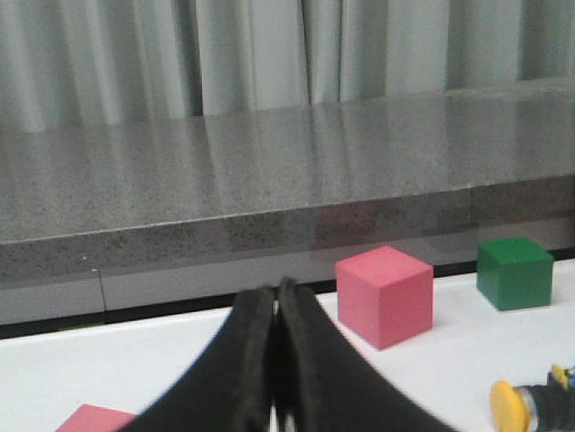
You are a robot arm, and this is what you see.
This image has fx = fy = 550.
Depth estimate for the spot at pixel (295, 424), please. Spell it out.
eighty-five millimetres
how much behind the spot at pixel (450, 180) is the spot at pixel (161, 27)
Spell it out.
four hundred eighty millimetres
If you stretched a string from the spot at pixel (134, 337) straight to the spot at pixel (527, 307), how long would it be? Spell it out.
three hundred sixty-three millimetres
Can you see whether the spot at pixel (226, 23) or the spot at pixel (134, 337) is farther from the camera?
the spot at pixel (226, 23)
